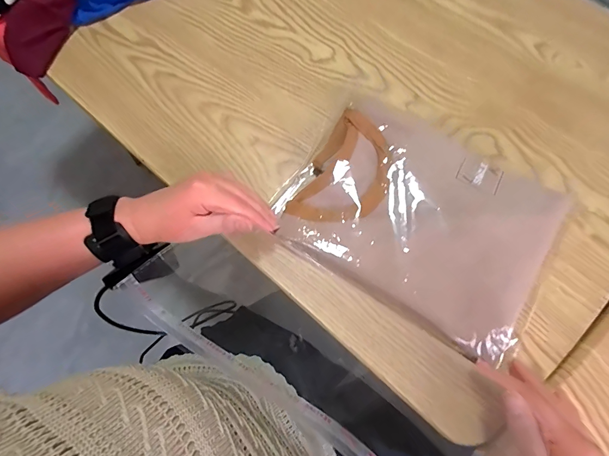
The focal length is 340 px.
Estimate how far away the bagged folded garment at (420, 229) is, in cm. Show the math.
Edge pixels: (284, 183), (529, 309)
Physical span ≈ 29.1 cm
Apparent span = √((529 − 284)² + (309 − 183)²) = 276 px
Depth = focal length × physical span / apparent span = 340 × 29.1 / 276 = 35.8 cm
